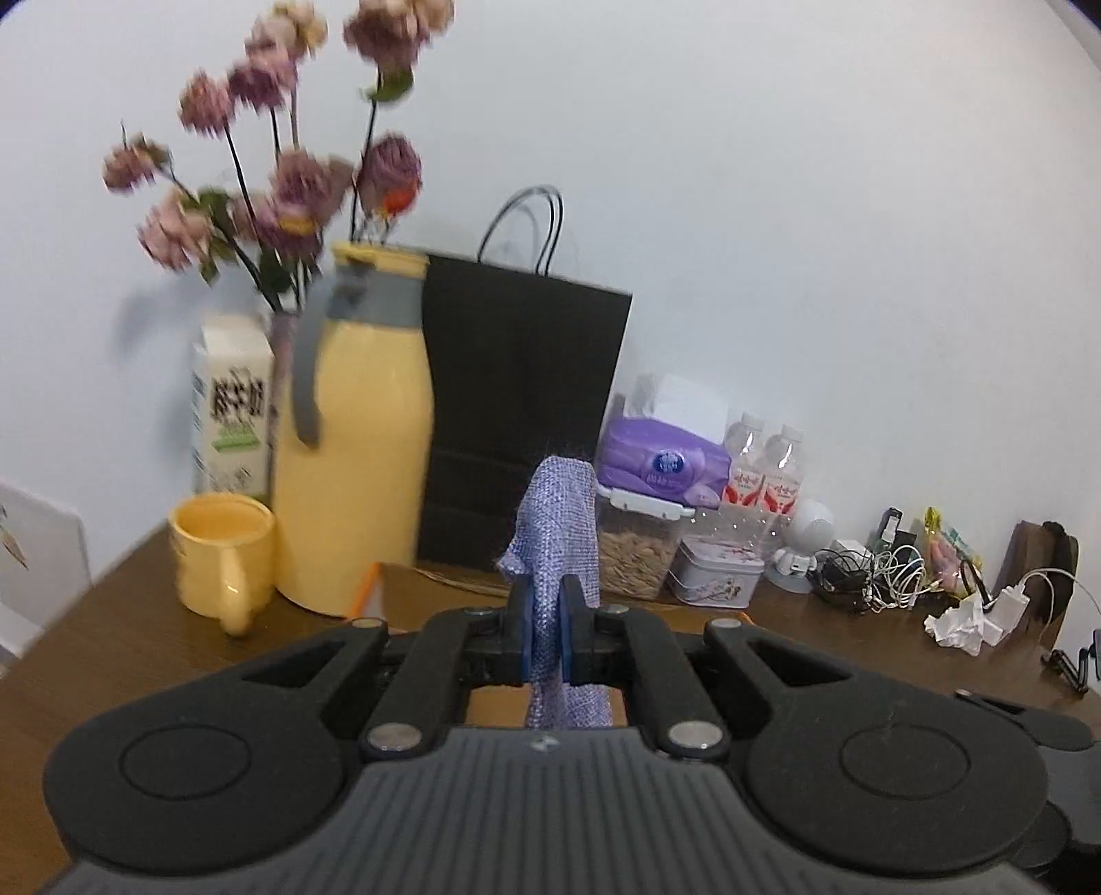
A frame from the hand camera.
The distance between the lens and the milk carton is 42.8 centimeters.
End to end, the purple tissue pack spans about 14.2 centimeters.
The real width of the purple tissue pack is roughly 7.9 centimeters.
Between the lilac cloth and the purple tissue pack, the nearer to the camera turns out to be the lilac cloth.
The yellow jug at (357, 402) has a depth from the camera of 37.2 centimeters.
